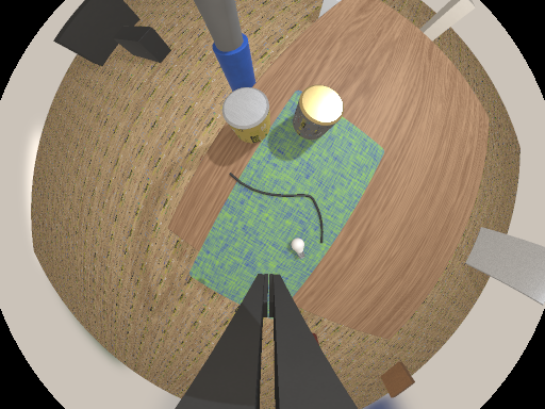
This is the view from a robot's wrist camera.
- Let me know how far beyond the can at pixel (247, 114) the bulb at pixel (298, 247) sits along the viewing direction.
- About 110 millimetres.
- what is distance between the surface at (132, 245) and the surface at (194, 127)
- approx 1244 millimetres
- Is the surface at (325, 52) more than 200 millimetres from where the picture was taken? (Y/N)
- Y
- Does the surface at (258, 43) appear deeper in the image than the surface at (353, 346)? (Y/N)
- N
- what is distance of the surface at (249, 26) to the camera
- I'd estimate 1093 millimetres.
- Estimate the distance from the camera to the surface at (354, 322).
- Maybe 417 millimetres.
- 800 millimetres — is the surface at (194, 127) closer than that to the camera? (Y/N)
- N
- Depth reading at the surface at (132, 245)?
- Depth: 1351 millimetres.
